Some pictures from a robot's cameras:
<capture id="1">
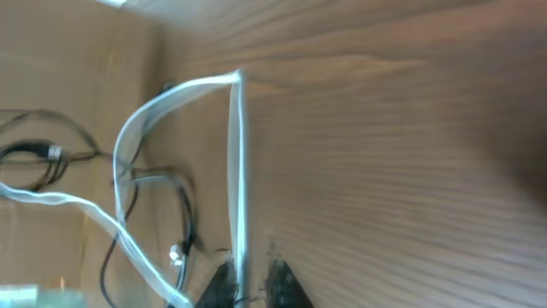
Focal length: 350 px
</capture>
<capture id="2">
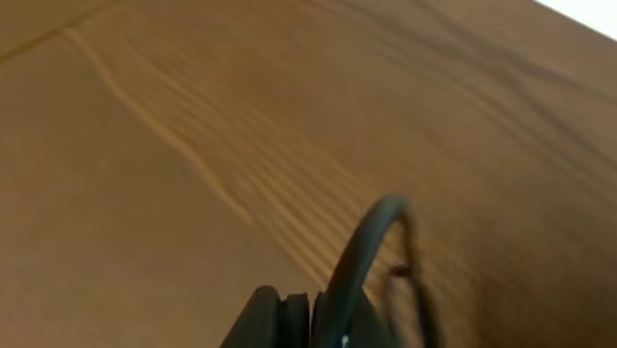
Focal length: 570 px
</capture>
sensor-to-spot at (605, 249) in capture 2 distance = 0.38 m
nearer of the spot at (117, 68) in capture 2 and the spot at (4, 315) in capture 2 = the spot at (4, 315) in capture 2
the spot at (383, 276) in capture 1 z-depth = 0.16 m
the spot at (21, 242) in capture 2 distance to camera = 0.40 m
